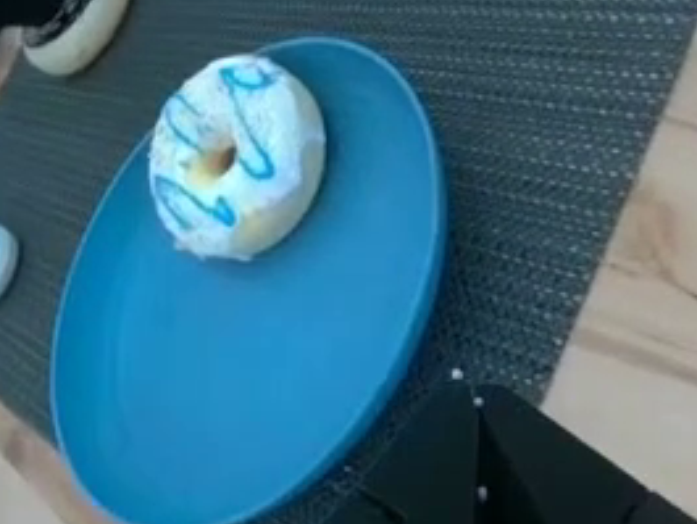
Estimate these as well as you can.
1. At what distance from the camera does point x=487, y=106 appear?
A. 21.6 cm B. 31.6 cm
B
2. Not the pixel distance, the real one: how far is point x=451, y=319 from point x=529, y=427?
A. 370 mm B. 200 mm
B
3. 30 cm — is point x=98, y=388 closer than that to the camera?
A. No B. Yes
A
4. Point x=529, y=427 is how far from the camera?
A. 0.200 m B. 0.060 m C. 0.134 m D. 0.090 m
D
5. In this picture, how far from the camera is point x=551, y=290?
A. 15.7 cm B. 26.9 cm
B
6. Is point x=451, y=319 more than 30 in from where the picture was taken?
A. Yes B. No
B
